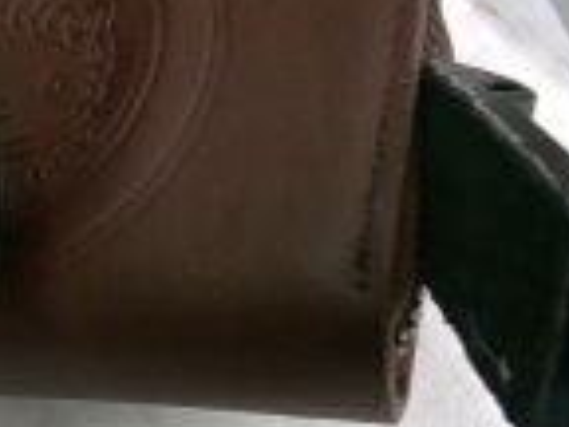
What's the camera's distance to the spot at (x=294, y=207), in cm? 9.1 cm.
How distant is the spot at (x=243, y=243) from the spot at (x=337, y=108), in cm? That's roughly 1.8 cm.
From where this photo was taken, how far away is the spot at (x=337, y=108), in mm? Its depth is about 94 mm.
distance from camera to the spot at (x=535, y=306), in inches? It's roughly 3.2 in from the lens.
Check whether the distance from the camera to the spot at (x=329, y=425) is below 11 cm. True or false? False.
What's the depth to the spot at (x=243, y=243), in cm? Depth: 9.0 cm.
